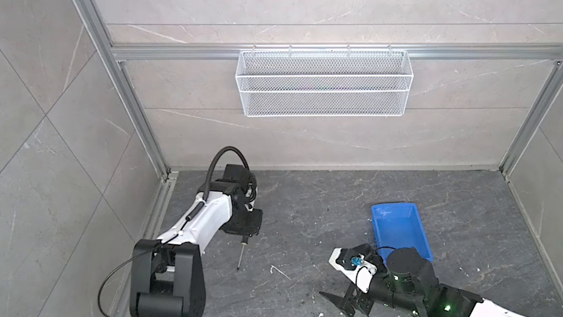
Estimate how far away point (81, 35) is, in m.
0.854
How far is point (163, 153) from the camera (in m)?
1.218
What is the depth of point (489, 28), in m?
0.912
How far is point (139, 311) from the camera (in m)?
0.524
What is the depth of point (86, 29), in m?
0.869
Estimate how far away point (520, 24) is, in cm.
90.6
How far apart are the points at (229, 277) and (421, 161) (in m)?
0.753
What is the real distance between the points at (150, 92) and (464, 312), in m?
1.000
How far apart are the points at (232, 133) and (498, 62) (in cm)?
80.5
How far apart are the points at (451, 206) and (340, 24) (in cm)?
63.6
